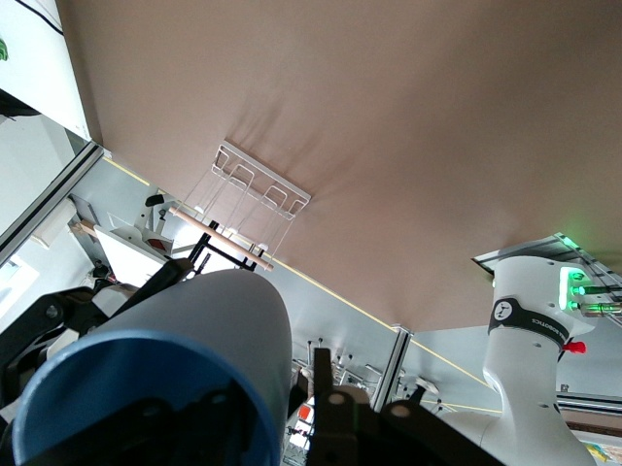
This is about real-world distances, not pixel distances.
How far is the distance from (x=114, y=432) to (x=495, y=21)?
48.1 centimetres

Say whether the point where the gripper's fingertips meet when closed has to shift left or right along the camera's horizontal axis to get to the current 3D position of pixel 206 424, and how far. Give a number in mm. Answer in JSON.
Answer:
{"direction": "left", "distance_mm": 19}

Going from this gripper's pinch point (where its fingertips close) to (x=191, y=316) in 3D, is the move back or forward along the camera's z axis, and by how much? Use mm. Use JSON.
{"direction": "back", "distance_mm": 43}

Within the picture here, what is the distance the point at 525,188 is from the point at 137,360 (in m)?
0.585

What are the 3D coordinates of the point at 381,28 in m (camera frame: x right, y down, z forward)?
(0.084, -0.254, 0.460)

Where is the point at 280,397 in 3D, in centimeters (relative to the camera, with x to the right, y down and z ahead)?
(-1.1, 5.4, 12.4)

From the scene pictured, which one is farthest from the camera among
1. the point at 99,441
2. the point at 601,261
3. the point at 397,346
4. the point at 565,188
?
the point at 397,346

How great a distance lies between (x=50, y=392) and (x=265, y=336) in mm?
74

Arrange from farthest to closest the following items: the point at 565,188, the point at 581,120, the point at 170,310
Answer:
the point at 565,188 > the point at 581,120 > the point at 170,310

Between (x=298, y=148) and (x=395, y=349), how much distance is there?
0.896 m

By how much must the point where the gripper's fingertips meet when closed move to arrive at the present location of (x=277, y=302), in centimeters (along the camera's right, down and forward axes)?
(-0.6, -2.8, 1.3)

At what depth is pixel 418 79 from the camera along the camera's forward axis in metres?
0.495

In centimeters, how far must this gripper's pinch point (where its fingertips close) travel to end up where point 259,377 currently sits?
5.0

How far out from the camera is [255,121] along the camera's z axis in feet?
2.339

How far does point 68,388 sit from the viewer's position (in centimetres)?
13.6

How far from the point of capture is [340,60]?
523 mm

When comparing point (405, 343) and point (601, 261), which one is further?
point (405, 343)

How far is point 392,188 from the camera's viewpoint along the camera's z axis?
0.707m

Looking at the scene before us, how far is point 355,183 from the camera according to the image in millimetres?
742

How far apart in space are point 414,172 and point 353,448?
0.600 meters

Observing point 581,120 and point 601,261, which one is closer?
point 581,120

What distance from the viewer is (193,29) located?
58.6cm

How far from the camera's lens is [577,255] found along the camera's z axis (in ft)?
2.121

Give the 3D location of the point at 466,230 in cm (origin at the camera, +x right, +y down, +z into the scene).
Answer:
(29.2, -0.8, 71.7)

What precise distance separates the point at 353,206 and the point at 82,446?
0.741 meters

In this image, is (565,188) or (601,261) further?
(601,261)

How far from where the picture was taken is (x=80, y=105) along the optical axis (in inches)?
37.53
